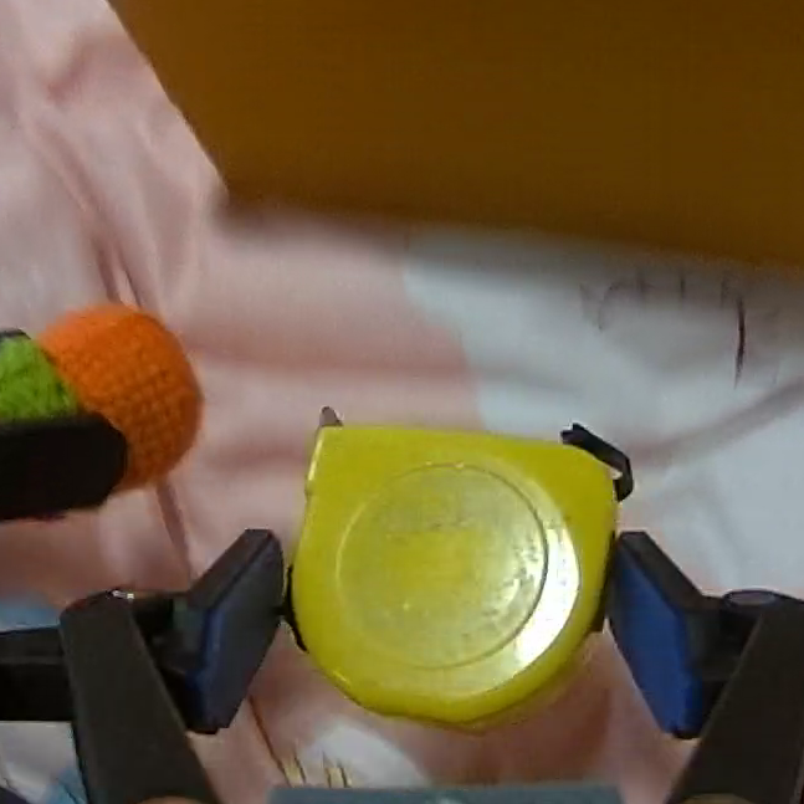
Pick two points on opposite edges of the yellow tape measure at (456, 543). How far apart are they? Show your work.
True span ~ 4.3 cm
Opposite edges: (423, 723), (477, 431)
Apparent span = sqrt((477 - 423)**2 + (723 - 431)**2) = 297 px
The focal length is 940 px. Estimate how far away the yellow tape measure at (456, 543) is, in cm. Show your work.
Depth = focal length * true span / apparent span = 940 * 4.3 / 297 = 13.6 cm
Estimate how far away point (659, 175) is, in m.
0.24
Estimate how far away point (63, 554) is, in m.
0.25
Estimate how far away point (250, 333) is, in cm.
29.6
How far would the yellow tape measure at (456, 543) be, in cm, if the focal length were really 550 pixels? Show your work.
Depth = focal length * true span / apparent span = 550 * 4.3 / 297 = 8.0 cm
